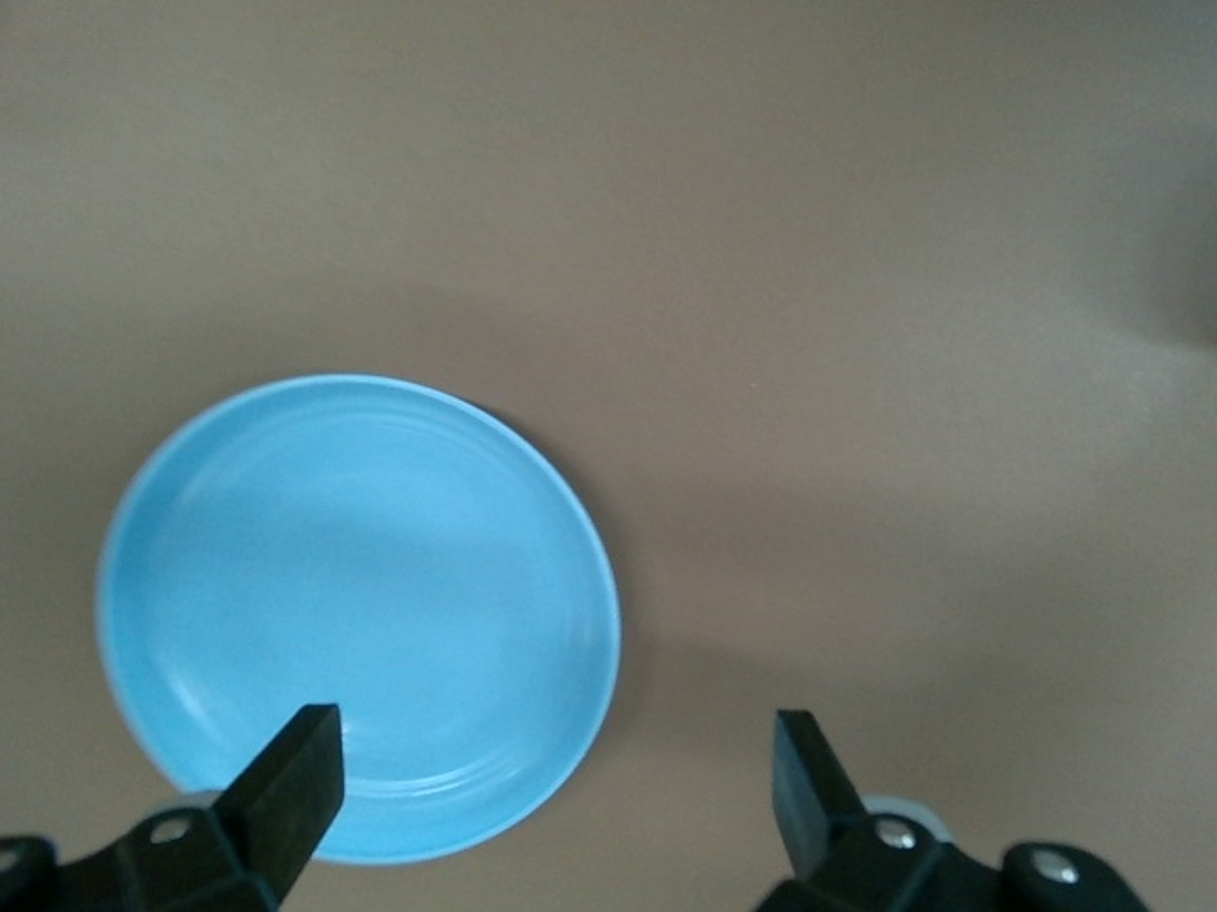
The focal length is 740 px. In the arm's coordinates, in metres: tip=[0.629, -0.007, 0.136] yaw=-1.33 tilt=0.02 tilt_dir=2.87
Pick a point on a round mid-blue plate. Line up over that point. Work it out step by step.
Round mid-blue plate: pixel (345, 540)
Going straight down, the gripper lands at: (586, 569)
Error right in the image ≈ -0.097 m
Error up in the image ≈ 0.011 m
Image right, in the arm's axes = (cos(yaw), sin(yaw)) = (cos(-1.33), sin(-1.33)) = (0.238, -0.971)
Image up, in the arm's axes = (-sin(yaw), cos(yaw)) = (0.971, 0.238)
Move = error right × image right + error up × image up = -0.097 × (0.238, -0.971) + 0.011 × (0.971, 0.238) = (-0.012, 0.097) m
Target = tip + move = (0.629, -0.007) + (-0.012, 0.097) = (0.617, 0.090) m
Distance to move = √((-0.012)² + 0.097²) = 0.098 m
Lined up already (within 0.02 m)? 0.098 ≥ 0.02, so no
